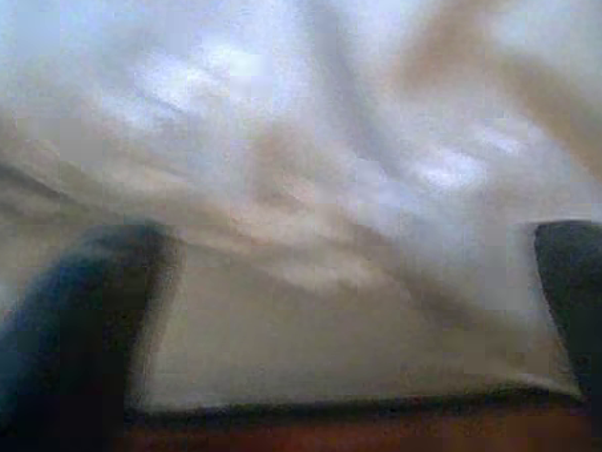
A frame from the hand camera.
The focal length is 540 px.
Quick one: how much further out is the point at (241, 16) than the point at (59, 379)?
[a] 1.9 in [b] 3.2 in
[b]
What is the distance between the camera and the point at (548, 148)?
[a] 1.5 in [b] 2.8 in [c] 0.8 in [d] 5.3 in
[d]
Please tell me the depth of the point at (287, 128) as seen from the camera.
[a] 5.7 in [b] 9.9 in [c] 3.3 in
[a]
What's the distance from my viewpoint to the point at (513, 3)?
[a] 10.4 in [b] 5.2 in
[b]
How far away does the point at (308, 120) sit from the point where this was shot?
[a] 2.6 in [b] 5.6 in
[b]
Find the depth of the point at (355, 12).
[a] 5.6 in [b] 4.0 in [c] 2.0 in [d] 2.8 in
[a]
